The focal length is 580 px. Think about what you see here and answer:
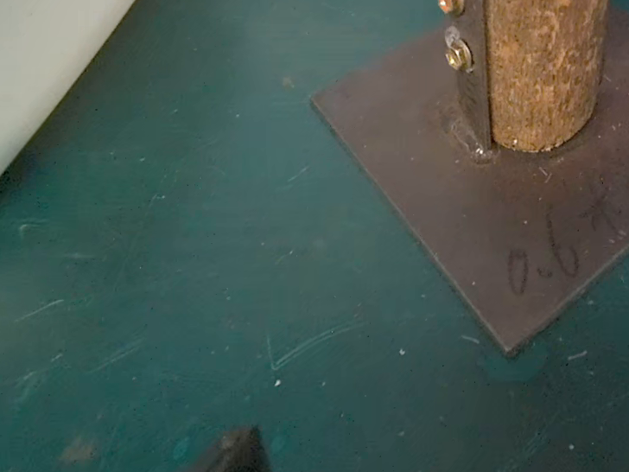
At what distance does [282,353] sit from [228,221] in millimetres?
60

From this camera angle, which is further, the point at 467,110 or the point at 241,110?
the point at 241,110

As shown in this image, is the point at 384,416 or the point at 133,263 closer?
the point at 384,416

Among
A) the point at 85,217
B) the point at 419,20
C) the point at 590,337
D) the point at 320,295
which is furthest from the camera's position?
the point at 419,20

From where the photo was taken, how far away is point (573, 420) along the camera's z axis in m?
0.17

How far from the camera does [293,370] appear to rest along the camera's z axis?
20.7 cm

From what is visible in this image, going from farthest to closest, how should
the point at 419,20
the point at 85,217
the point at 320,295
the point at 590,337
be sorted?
the point at 419,20
the point at 85,217
the point at 320,295
the point at 590,337

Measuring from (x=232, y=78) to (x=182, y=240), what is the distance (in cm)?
8.7

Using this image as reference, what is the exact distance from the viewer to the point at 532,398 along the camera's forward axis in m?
0.18

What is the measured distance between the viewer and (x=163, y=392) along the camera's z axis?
0.715 ft

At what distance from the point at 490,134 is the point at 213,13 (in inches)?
7.06

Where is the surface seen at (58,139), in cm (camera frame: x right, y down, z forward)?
(-10.5, -4.2, 30.3)

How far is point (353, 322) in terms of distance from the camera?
210 millimetres

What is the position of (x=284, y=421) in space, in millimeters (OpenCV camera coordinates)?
(-6, 51, 199)

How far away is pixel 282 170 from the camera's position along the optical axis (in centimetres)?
25.8

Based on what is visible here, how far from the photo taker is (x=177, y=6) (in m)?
0.35

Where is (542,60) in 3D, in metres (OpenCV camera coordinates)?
(0.076, -0.056, 0.185)

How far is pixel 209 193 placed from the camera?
0.26m

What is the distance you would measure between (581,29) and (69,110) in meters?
0.24

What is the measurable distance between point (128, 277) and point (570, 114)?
0.565 ft

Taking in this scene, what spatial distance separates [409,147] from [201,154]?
8.9cm

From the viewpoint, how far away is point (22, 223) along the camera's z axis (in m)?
0.28

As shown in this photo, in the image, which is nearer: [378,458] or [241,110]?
[378,458]
